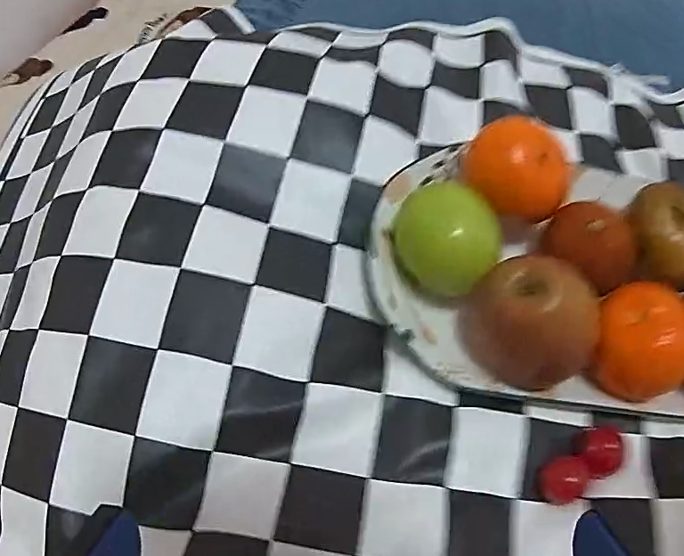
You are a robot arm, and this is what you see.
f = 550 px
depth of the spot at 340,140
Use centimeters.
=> About 32.4 centimeters.
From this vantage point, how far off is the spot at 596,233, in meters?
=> About 0.265 meters.
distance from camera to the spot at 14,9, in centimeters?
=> About 96.0 centimeters.
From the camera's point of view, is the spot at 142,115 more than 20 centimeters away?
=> Yes.
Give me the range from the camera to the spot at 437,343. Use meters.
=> About 0.285 meters.
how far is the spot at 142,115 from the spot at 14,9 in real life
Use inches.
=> About 40.5 inches.
